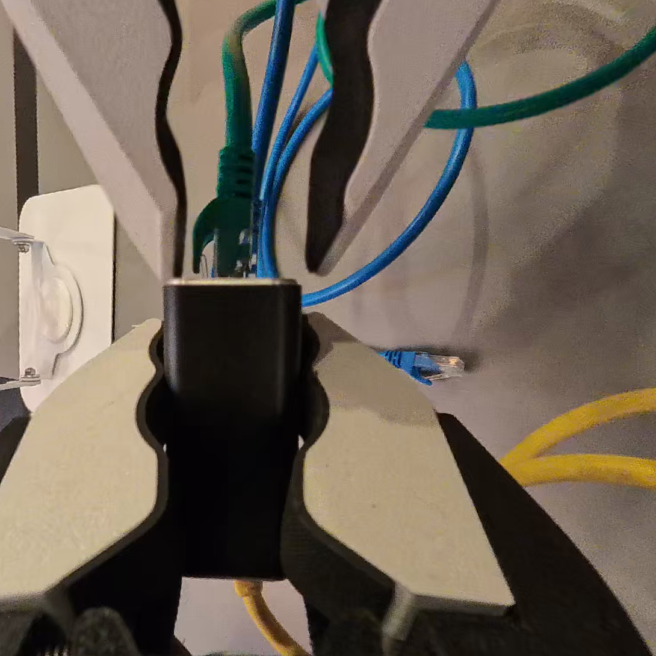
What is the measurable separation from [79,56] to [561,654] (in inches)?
3.82

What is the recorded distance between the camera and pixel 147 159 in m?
0.08

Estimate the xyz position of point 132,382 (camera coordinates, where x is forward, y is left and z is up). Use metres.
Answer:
(0.093, 0.041, -0.011)

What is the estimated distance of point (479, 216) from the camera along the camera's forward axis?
25.9 cm

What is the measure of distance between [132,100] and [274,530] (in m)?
0.08

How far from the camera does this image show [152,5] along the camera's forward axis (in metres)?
0.06

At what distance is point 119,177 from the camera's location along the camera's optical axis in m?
0.08

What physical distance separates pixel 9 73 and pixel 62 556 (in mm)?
608

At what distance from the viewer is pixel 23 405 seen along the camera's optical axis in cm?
48.6

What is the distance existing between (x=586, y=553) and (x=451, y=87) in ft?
0.74

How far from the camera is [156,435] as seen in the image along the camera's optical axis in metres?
0.10

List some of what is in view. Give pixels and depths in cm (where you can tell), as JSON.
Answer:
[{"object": "yellow cord", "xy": [254, 609]}, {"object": "grey table", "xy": [623, 284], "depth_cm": 23.2}, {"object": "small black switch", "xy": [230, 409], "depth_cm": 9.4}]

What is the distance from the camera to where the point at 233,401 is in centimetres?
9.5

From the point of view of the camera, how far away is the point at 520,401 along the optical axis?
0.25 meters

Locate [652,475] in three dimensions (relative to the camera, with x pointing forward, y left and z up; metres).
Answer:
(0.118, -0.066, -0.032)
